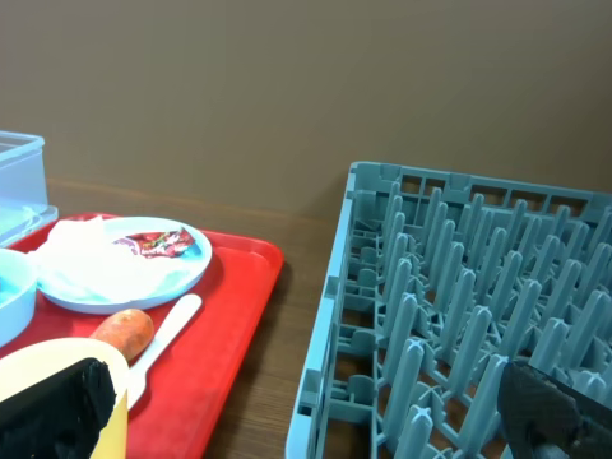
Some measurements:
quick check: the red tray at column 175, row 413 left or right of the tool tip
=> Left
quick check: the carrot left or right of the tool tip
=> Left
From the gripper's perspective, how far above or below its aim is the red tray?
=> Down 6.9 in
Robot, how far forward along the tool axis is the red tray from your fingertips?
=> 5.6 in
